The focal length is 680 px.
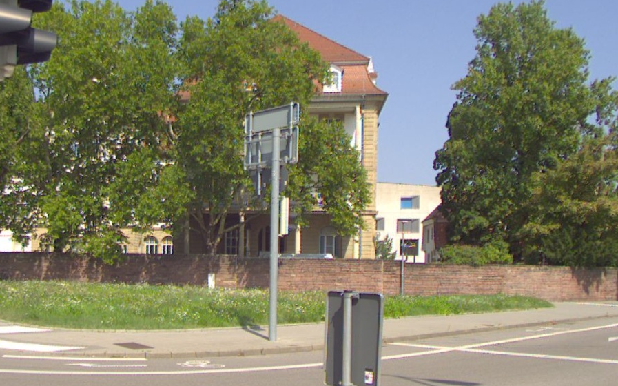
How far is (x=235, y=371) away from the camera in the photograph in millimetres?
10580

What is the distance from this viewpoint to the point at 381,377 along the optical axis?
10616 mm

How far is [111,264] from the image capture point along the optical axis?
44.7 metres

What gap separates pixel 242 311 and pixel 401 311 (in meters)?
6.97

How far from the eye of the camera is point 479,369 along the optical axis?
12.0m

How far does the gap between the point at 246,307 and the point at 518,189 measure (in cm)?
4180

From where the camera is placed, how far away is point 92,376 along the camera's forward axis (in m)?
9.11

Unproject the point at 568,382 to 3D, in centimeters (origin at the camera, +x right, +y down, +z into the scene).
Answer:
(371, 269, 1074)

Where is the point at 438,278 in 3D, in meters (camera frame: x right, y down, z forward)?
(7.93, 5.24, 45.39)

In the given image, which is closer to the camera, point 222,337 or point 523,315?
point 222,337

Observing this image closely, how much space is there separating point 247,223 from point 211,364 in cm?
4371

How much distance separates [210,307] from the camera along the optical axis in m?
18.7

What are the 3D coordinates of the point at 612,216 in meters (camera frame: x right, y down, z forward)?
(19.99, 1.75, 51.58)

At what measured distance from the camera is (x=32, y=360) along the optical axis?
34.3 ft

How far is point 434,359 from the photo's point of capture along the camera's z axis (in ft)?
43.6

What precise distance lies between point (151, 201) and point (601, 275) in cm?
3202

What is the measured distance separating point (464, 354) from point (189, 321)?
635cm

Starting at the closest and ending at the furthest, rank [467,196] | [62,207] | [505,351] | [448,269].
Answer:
[505,351] < [62,207] < [448,269] < [467,196]

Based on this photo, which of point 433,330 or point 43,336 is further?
point 433,330

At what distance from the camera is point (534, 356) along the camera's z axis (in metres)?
14.5

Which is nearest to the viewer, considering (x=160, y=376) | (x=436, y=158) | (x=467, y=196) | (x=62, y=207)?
(x=160, y=376)

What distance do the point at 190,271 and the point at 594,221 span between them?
27.9m

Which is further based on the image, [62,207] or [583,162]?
[583,162]
